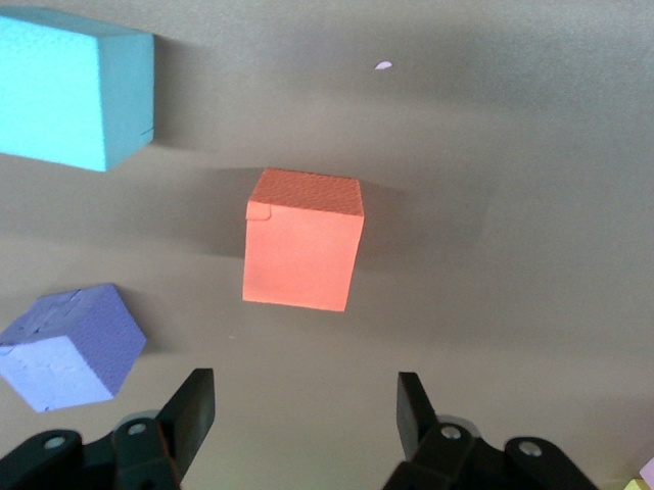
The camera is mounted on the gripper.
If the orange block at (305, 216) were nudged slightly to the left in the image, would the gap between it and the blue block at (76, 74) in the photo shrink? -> yes
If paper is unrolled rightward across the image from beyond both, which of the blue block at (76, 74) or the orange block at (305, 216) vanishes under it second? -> the orange block
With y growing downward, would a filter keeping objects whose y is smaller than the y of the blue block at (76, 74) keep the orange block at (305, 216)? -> no
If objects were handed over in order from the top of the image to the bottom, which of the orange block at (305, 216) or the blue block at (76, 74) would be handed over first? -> the blue block
